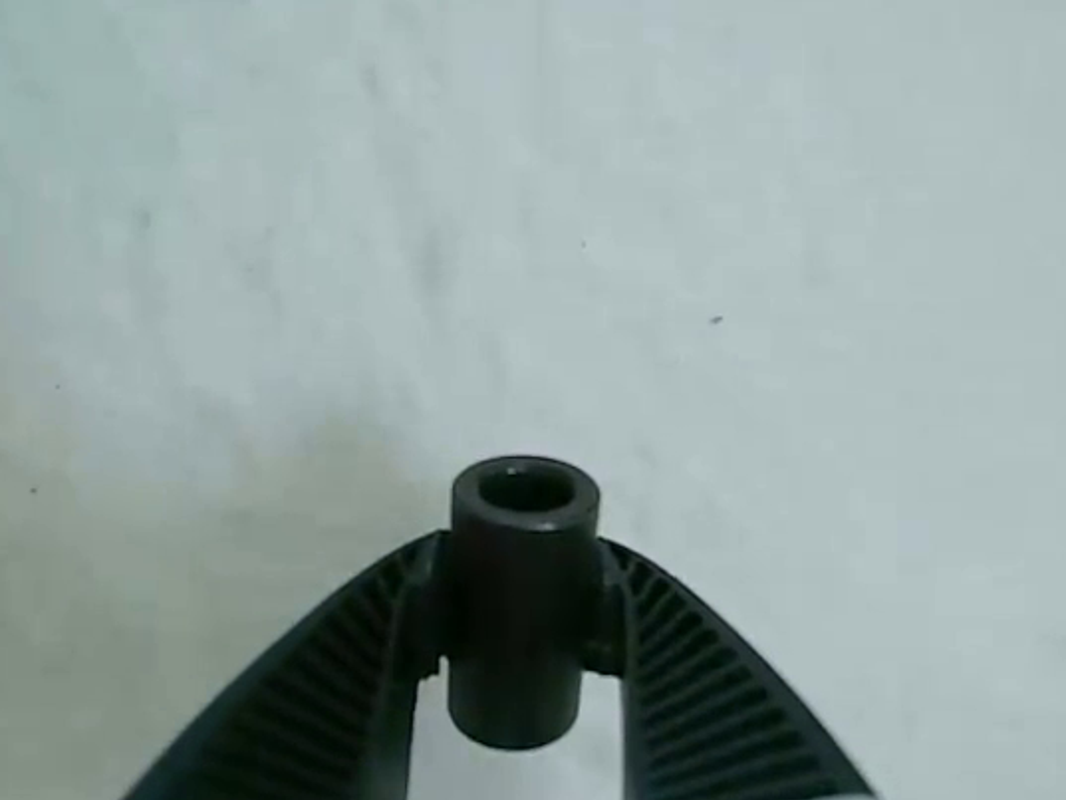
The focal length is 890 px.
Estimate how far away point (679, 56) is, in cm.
16.7
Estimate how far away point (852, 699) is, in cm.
16.4
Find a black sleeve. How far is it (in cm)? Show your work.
Position in the image: (519, 598)
Edge pixels: (520, 749), (528, 458)
Size in pixels = sqrt((528 - 520)^2 + (749 - 458)^2) = 291 px
Actual size ≈ 4.1 cm
Distance = focal length * actual size / size in pixels = 890 * 4.1 / 291 = 12.5 cm
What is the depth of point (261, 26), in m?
0.16
